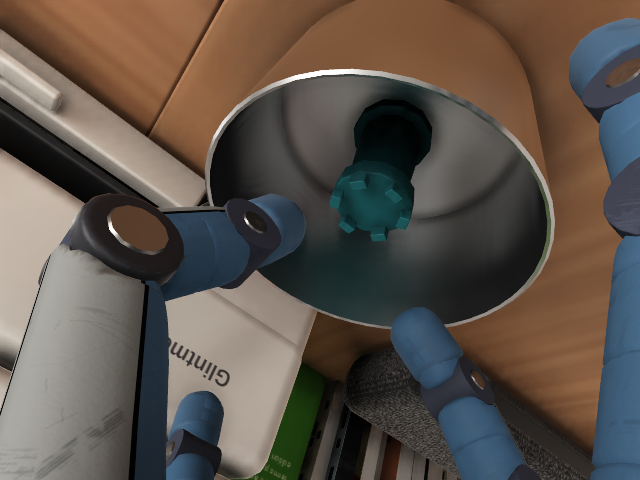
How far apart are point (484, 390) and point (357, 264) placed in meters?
0.101

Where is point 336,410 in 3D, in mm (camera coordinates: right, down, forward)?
(15, 159, 403)

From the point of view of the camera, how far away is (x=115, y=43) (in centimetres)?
21.3

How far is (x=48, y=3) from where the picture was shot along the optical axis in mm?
207

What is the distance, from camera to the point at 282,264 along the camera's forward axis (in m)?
0.206

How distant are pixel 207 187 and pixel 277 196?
5.1 centimetres

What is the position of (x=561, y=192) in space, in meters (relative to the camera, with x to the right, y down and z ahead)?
(0.113, -0.022, 0.202)

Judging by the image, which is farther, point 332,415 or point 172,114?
point 332,415

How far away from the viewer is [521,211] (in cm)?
17.2

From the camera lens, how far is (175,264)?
2.89 inches

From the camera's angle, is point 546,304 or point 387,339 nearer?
point 546,304

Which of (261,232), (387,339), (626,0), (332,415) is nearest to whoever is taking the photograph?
(261,232)

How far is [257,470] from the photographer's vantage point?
0.218m

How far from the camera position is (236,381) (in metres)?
0.226

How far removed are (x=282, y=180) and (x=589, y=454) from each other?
1.189ft

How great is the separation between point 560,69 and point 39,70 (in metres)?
0.245

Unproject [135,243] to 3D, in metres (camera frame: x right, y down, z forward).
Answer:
(-0.030, 0.001, 0.069)

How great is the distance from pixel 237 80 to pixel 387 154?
8.8 cm

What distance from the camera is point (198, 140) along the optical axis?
0.244 meters

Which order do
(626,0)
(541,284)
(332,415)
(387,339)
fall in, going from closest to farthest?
(626,0), (541,284), (387,339), (332,415)

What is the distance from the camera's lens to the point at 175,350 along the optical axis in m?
0.213

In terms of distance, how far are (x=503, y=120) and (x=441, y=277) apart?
3.96 inches

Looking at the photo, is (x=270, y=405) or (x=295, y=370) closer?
(x=270, y=405)
